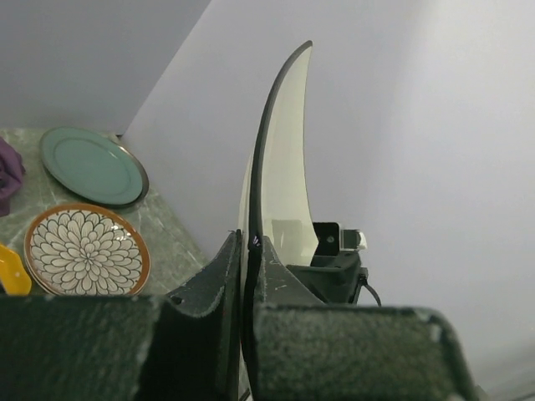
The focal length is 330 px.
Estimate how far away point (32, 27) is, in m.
0.547
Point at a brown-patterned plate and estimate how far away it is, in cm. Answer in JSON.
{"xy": [82, 250], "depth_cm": 57.3}
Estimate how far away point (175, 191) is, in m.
0.869
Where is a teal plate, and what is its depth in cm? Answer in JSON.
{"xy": [92, 166], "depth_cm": 72.3}
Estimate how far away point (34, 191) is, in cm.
60.6
